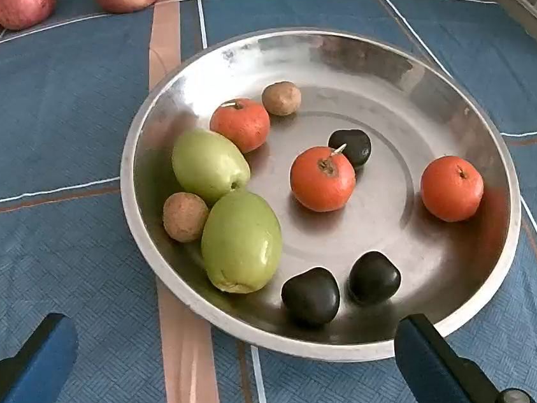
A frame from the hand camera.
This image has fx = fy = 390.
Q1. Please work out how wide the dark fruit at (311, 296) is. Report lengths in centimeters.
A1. 2.6

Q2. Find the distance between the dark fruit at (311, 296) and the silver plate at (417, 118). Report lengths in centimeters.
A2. 16.3

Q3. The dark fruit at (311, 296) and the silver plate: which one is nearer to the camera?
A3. dark fruit

